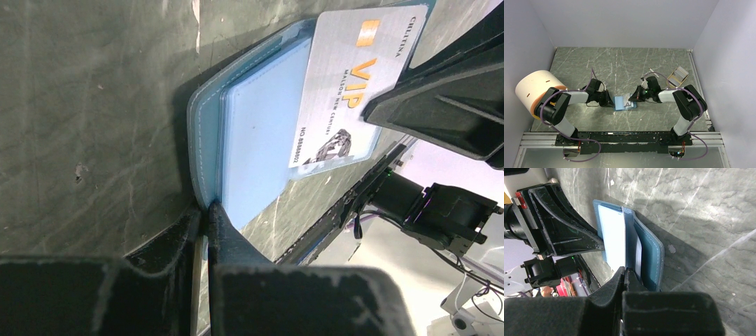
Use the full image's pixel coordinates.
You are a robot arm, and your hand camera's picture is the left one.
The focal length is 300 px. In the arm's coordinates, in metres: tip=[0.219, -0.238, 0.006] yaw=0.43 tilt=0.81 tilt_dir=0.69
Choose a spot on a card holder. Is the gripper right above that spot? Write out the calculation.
Card holder: pixel (204, 140)
Going straight down, the gripper lands at: (201, 200)
Gap right in the picture ≈ -0.007 m
Gap up in the picture ≈ 0.045 m
Picture right, in the arm's axes = (cos(yaw), sin(yaw)) = (cos(0.43), sin(0.43)) = (0.909, 0.417)
Picture up, in the arm's axes = (-sin(yaw), cos(yaw)) = (-0.417, 0.909)
Move = gap right × picture right + gap up × picture up = -0.007 × (0.909, 0.417) + 0.045 × (-0.417, 0.909) = (-0.025, 0.038) m
Target = tip + move = (0.219, -0.238) + (-0.025, 0.038) = (0.194, -0.200) m
Length of the move = √((-0.025)² + 0.038²) = 0.045 m
Lined up (within 0.02 m)? 0.045 ≥ 0.02, so no
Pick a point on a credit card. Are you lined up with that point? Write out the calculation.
Credit card: pixel (344, 90)
Going straight down, the gripper lands at: (201, 200)
Gap right in the picture ≈ 0.076 m
Gap up in the picture ≈ 0.042 m
Picture right, in the arm's axes = (cos(yaw), sin(yaw)) = (cos(0.43), sin(0.43)) = (0.909, 0.417)
Picture up, in the arm's axes = (-sin(yaw), cos(yaw)) = (-0.417, 0.909)
Move = gap right × picture right + gap up × picture up = 0.076 × (0.909, 0.417) + 0.042 × (-0.417, 0.909) = (0.052, 0.070) m
Target = tip + move = (0.219, -0.238) + (0.052, 0.070) = (0.271, -0.168) m
Length of the move = √(0.052² + 0.070²) = 0.087 m
Lined up (within 0.02 m)? 0.087 ≥ 0.02, so no
